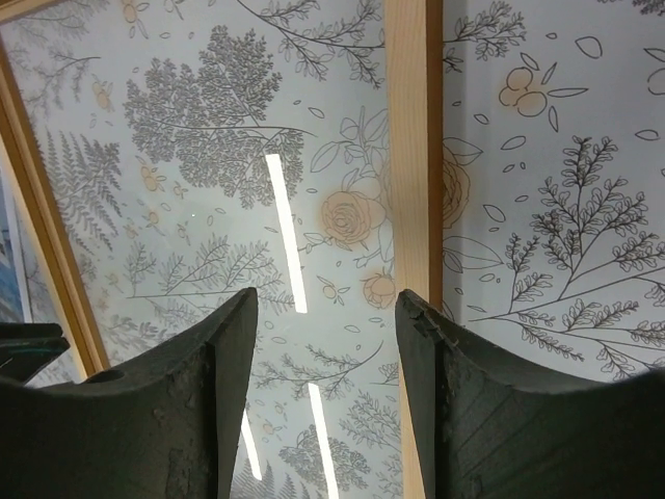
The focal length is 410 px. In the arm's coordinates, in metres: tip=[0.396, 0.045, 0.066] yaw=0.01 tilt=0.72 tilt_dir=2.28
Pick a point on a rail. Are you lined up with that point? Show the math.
Rail: pixel (414, 146)
Going straight down, the gripper lands at: (382, 252)
Offset right in the picture ≈ 0.018 m
Offset up in the picture ≈ 0.052 m
Picture right, in the arm's axes = (cos(yaw), sin(yaw)) = (cos(0.01), sin(0.01)) = (1.000, 0.010)
Picture up, in the arm's axes = (-sin(yaw), cos(yaw)) = (-0.010, 1.000)
Move = offset right × picture right + offset up × picture up = 0.018 × (1.000, 0.010) + 0.052 × (-0.010, 1.000) = (0.017, 0.052) m
Target = tip + move = (0.396, 0.045) + (0.017, 0.052) = (0.413, 0.097) m
Distance to move = √(0.017² + 0.052²) = 0.055 m
Lined up (within 0.02 m)? 0.055 ≥ 0.02, so no
